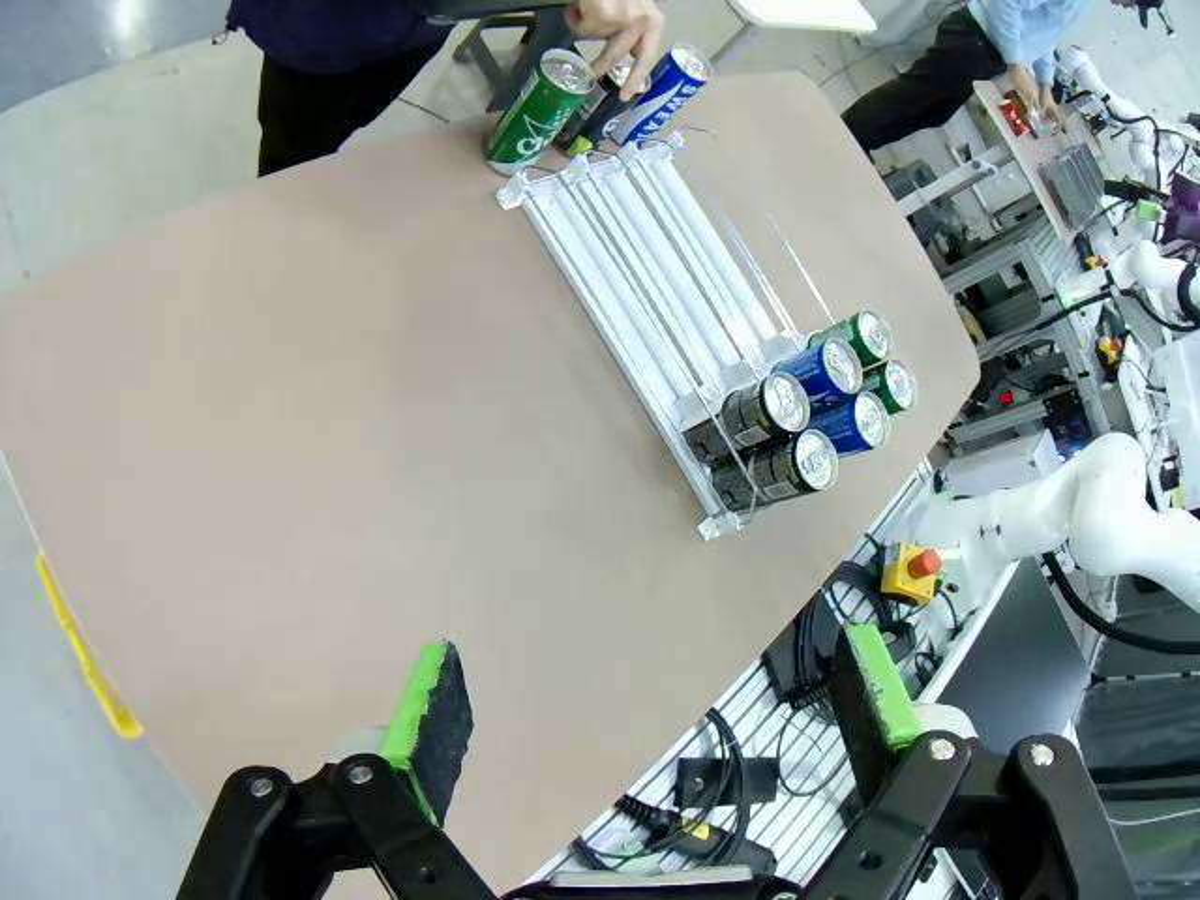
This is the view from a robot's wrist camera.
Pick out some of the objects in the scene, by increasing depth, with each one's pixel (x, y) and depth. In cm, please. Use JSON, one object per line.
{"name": "green soda can", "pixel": [561, 79], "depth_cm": 49.9}
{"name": "blue soda can", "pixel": [829, 372], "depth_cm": 56.2}
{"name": "blue soda can", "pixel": [861, 424], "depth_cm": 56.6}
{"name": "blue soda can", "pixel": [683, 70], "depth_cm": 59.2}
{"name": "green soda can", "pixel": [867, 330], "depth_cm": 60.5}
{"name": "green soda can", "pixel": [893, 381], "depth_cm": 60.8}
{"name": "yellow emergency stop box", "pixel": [912, 572], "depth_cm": 89.9}
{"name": "black stool", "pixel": [546, 29], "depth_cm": 149.2}

